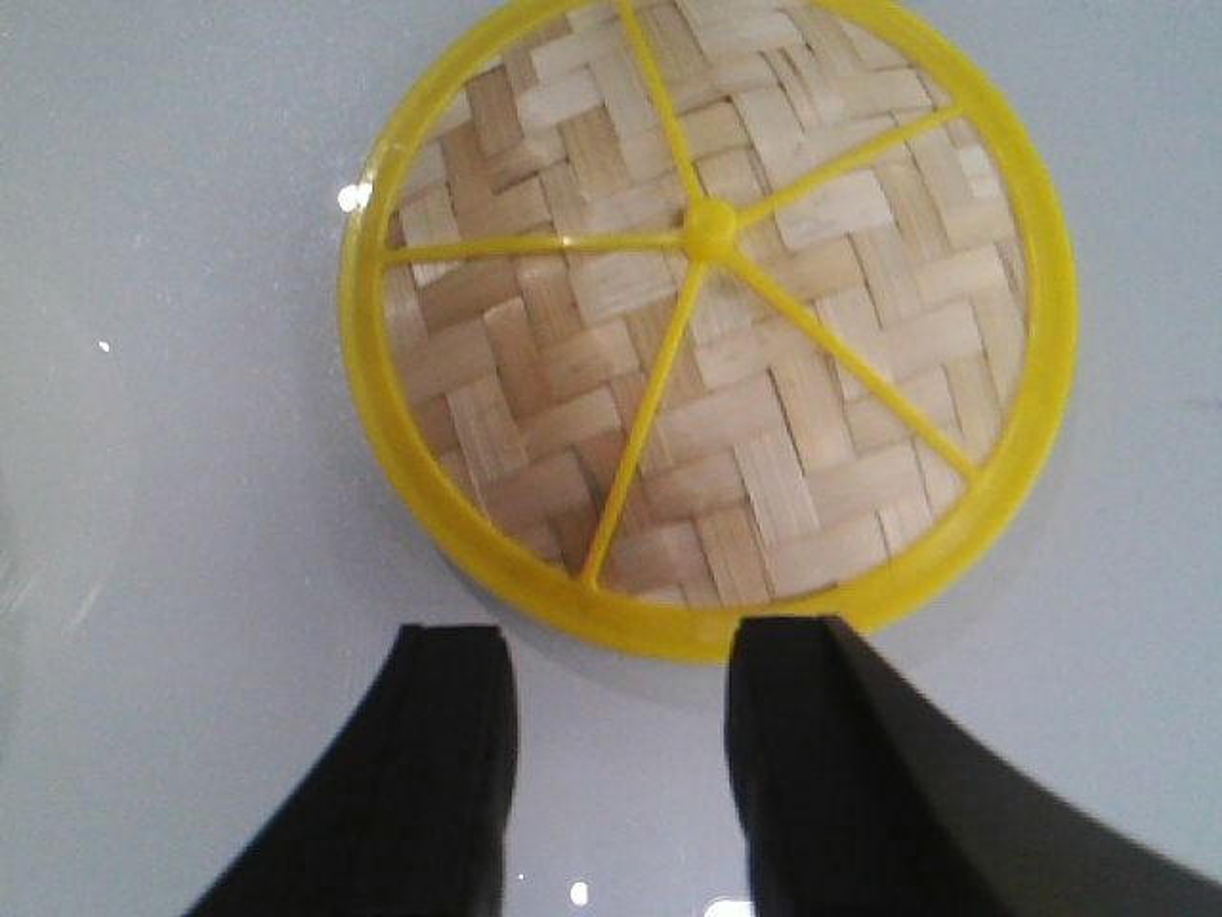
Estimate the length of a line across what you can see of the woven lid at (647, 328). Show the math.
True size ≈ 21.3 cm
Endpoints: (346, 328), (1072, 328)
Size in pixels = 1072 - 346 = 726 px
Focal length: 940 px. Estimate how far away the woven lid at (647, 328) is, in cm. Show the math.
Depth = focal length · true size / size in pixels = 940 · 21.3 / 726 = 27.6 cm
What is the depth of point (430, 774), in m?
0.085
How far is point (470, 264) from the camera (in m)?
0.274
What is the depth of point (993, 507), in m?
0.264
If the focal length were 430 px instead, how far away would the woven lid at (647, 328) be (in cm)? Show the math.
Depth = focal length · true size / size in pixels = 430 · 21.3 / 726 = 12.6 cm
